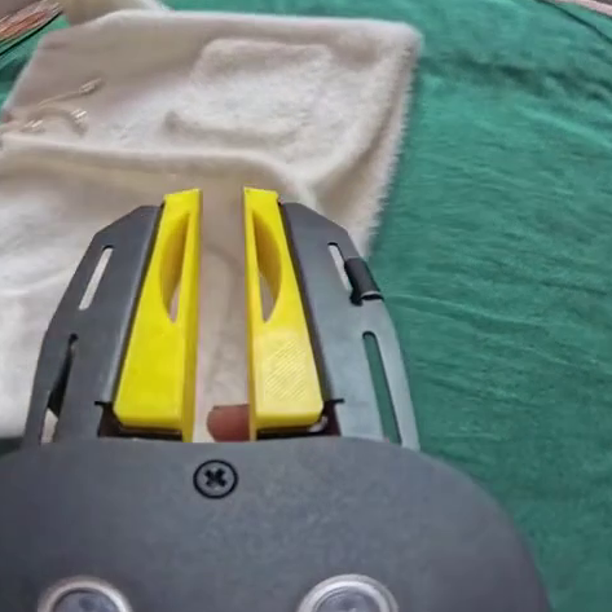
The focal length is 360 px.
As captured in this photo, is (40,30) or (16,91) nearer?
(16,91)

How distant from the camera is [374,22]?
368mm

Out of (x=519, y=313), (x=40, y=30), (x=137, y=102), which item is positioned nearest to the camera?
(x=519, y=313)

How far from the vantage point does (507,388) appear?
0.30 meters

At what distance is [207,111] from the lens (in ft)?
1.33

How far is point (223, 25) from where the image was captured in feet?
1.35

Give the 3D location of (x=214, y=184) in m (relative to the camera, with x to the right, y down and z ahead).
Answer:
(-0.087, -0.116, 0.326)

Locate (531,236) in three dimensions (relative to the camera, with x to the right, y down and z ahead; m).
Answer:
(0.223, -0.053, 0.324)

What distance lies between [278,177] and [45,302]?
318 mm

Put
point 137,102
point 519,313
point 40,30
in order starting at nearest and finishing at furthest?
point 519,313 < point 137,102 < point 40,30

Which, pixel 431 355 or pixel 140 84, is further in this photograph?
pixel 140 84

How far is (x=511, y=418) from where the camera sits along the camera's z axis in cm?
28.9

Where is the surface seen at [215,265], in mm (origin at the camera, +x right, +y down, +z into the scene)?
(-87, -38, 341)

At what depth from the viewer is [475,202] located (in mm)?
338

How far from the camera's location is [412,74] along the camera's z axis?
37.6 centimetres

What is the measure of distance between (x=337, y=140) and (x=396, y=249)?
5.20 inches

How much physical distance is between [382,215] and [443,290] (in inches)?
3.59

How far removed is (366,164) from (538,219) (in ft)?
0.61

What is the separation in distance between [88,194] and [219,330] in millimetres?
258

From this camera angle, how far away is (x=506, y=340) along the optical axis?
12.03 inches

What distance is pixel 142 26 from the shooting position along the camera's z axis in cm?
40.8

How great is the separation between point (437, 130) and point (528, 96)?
0.489 ft

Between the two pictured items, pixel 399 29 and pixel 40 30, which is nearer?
pixel 399 29
